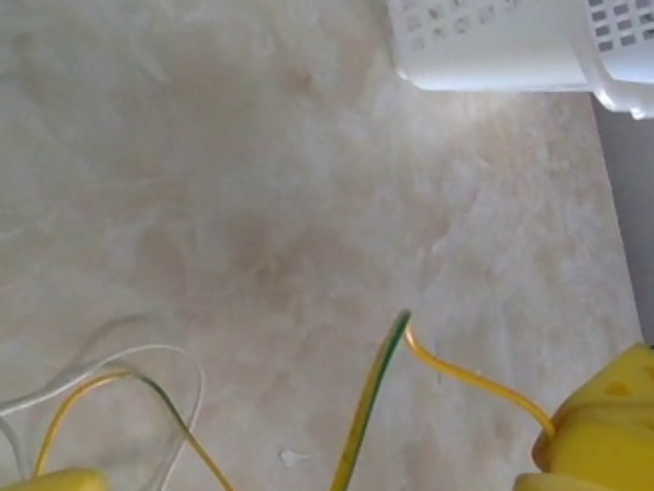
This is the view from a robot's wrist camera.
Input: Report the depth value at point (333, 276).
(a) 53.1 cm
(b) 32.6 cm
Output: (b) 32.6 cm
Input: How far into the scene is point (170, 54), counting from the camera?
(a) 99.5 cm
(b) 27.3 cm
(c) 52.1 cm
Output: (b) 27.3 cm
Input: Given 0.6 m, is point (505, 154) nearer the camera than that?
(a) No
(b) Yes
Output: (b) Yes
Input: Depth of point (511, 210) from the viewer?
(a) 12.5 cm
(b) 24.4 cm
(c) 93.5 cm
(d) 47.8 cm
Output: (d) 47.8 cm
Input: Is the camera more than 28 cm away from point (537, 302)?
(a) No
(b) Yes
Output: (b) Yes
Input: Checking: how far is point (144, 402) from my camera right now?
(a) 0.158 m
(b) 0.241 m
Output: (b) 0.241 m
